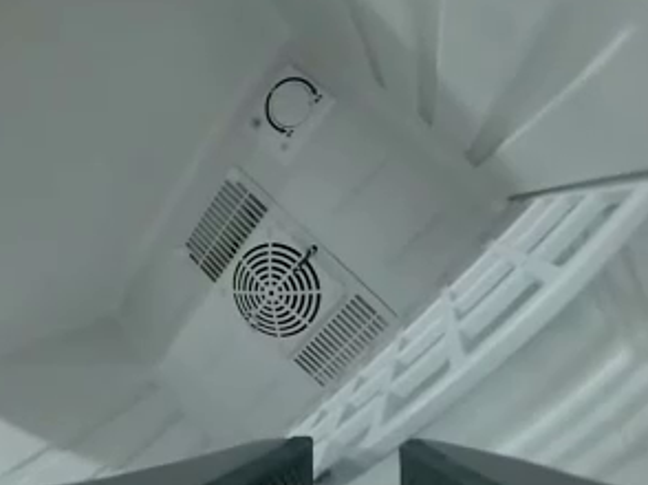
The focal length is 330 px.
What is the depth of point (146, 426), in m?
0.277
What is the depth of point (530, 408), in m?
0.250
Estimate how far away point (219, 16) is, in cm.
17.7
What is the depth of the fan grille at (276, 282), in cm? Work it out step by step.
True span ≈ 8.4 cm
Edges: (276, 241), (276, 336)
Span in the image = 336 - 241 = 95 px
Distance = focal length · true span / span in the image = 330 · 8.4 / 95 = 29.2 cm
